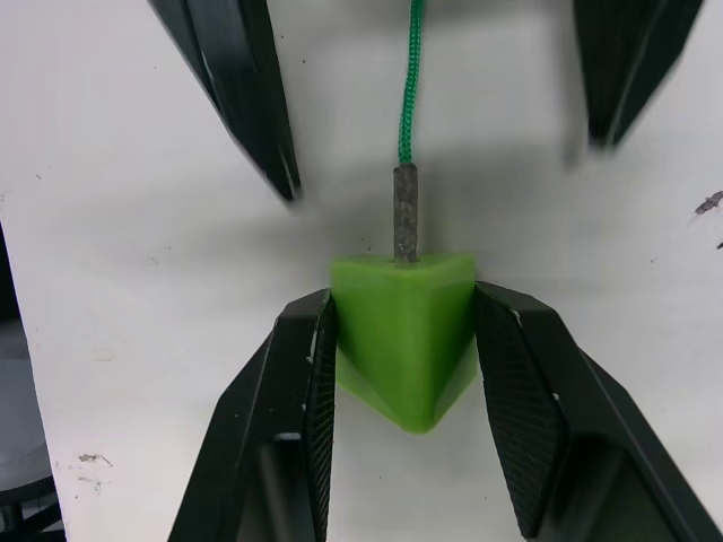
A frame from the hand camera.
Find the depth of the point at (29,124). Answer in cm.
about 10.4 centimetres
Compared with the point at (171,285), is the lime green wedge-shaped block @ (404,339) farther from the camera?
no
Distance of the point at (359,350) from the lens (cm)?
about 9.0 centimetres
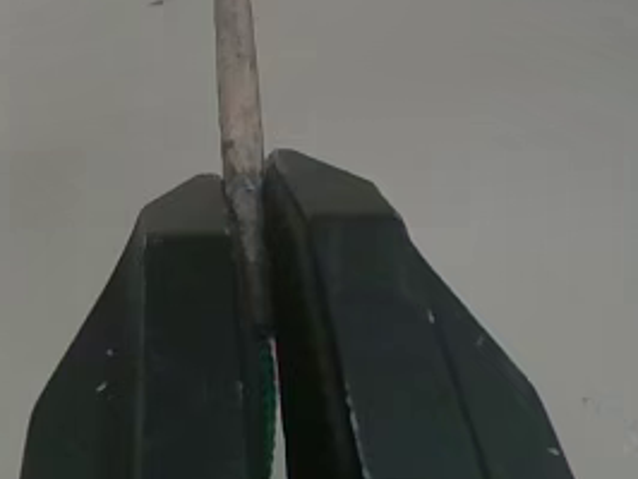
Find the depth of the point at (89,367). Answer in cm.
about 7.0 centimetres
Distance of the point at (437,391) from the lens (cm)?
about 7.0 centimetres
